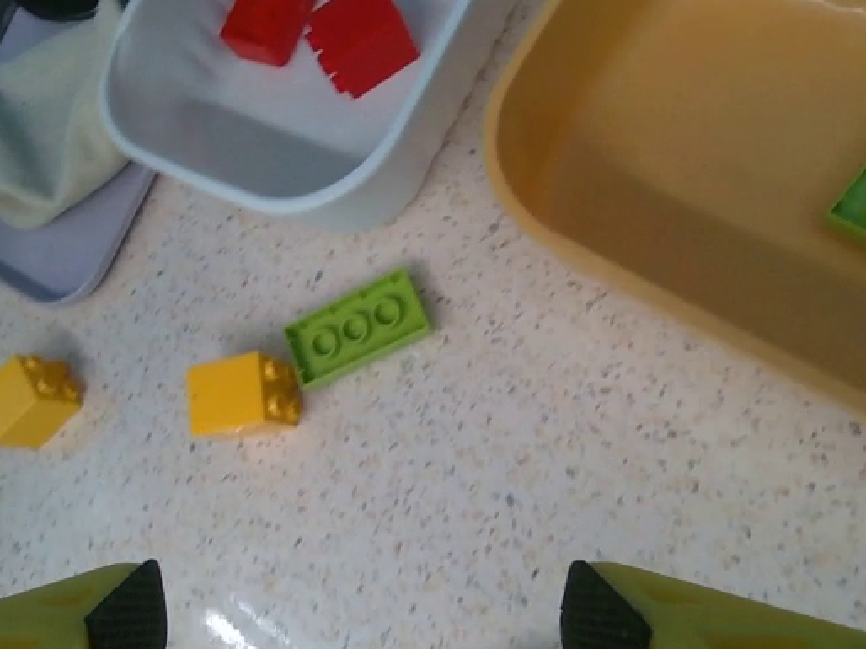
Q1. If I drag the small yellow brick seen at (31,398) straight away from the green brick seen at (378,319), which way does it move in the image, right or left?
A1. Left.

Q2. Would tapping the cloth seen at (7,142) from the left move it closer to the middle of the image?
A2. Yes.

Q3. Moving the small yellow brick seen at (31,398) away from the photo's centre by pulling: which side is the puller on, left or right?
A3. Left.

